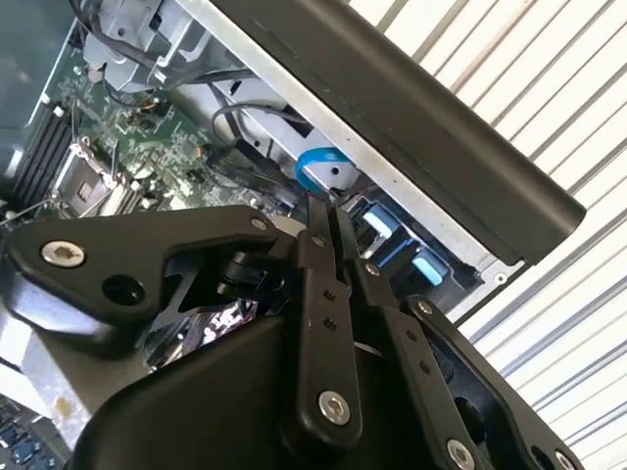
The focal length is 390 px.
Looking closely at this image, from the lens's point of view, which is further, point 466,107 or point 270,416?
point 466,107

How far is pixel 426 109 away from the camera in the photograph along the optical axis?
160 millimetres

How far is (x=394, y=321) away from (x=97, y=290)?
0.07 meters

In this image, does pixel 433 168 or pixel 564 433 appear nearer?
pixel 433 168

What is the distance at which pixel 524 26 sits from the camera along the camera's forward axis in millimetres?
279

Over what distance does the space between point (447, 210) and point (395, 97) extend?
0.172 ft

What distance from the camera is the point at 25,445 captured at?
355 mm

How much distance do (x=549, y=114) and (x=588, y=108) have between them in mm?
25

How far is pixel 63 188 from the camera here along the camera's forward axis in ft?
1.40

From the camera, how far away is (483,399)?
0.312 feet

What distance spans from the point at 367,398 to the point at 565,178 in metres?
0.29

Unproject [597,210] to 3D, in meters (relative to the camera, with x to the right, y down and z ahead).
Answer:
(0.218, -0.018, 0.293)

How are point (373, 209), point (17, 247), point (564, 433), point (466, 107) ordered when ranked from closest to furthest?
point (17, 247)
point (466, 107)
point (373, 209)
point (564, 433)

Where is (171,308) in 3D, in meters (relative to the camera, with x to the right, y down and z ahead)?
(-0.034, 0.018, 0.094)

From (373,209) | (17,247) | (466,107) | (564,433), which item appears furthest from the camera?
(564,433)

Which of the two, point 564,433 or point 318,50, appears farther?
point 564,433

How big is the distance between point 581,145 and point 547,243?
0.18m

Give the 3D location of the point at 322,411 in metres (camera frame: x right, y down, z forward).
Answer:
(0.002, 0.029, 0.063)

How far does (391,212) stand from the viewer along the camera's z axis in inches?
7.39

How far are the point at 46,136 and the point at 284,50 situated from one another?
372 millimetres

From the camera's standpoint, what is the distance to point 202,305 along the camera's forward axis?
103 mm

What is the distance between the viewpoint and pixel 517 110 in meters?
0.29

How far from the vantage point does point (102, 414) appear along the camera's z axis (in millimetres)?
55
